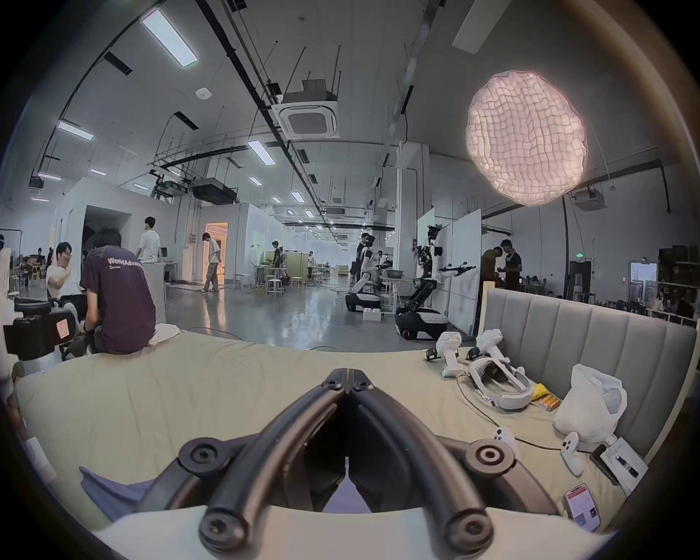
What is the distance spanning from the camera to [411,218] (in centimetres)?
584.2

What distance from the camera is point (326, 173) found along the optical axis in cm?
729.5

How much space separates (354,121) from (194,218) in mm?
6324

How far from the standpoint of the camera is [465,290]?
8.965 ft

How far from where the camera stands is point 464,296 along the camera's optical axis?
2767 millimetres

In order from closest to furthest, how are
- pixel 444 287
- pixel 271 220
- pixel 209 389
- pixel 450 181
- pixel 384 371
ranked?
pixel 209 389, pixel 384 371, pixel 444 287, pixel 450 181, pixel 271 220

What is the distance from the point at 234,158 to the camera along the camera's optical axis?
5.463 metres

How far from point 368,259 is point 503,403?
12.020 feet

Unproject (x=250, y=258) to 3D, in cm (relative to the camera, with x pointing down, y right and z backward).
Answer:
(-74.9, -346.1, -660.4)

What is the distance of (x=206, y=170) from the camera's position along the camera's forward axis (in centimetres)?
543.2

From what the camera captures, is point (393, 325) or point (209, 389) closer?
point (209, 389)

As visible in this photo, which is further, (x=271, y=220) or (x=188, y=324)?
(x=271, y=220)

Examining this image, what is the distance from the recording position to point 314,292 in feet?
19.767

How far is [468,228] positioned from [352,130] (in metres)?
4.612

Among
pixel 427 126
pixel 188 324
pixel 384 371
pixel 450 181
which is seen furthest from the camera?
pixel 450 181

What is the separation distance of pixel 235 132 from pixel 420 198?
5.769 m

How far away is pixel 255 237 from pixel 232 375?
7186 millimetres

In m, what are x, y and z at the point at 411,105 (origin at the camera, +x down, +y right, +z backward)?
(-4.176, 1.446, -3.652)

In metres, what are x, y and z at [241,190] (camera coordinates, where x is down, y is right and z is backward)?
(-3.298, -3.999, -6.478)

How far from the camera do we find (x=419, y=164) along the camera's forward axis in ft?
18.606

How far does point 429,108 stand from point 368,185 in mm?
4139

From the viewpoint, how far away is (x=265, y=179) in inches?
260.26

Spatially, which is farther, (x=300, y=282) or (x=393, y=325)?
(x=300, y=282)
